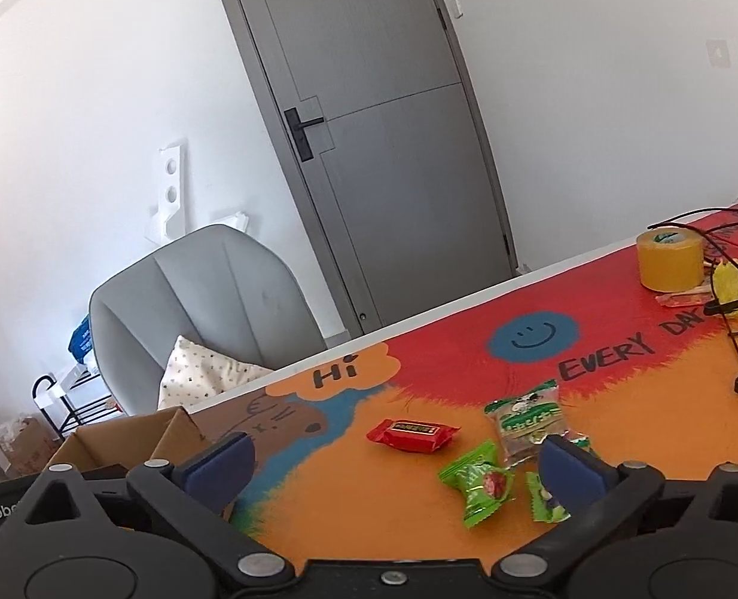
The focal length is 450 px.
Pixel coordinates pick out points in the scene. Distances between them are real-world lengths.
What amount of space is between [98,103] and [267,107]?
29.76 inches

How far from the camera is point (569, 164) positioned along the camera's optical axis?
3.979 ft

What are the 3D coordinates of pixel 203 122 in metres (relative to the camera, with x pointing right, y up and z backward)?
(-0.669, 0.720, -1.618)

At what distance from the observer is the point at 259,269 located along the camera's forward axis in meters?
0.91

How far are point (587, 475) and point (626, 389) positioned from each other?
0.26m

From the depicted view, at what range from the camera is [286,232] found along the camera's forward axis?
5.990 feet

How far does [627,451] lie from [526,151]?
4.695 ft

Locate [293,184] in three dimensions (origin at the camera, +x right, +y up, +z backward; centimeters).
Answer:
(-30.8, 46.8, -175.5)

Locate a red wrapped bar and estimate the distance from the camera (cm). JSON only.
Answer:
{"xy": [411, 432], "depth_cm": 32.4}

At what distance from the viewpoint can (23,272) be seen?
168.4cm

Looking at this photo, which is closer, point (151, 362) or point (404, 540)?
point (404, 540)

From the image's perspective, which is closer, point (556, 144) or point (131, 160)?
point (556, 144)

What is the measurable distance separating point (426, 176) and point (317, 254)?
1.836 feet

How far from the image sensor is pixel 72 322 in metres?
1.81

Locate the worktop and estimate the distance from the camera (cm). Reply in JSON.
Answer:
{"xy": [357, 509], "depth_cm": 29.3}

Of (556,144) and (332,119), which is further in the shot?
(332,119)

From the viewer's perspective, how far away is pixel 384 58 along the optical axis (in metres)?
1.62

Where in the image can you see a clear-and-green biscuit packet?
(531,420)

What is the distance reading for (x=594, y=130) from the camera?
1.01m

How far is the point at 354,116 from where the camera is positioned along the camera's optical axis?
1694 mm
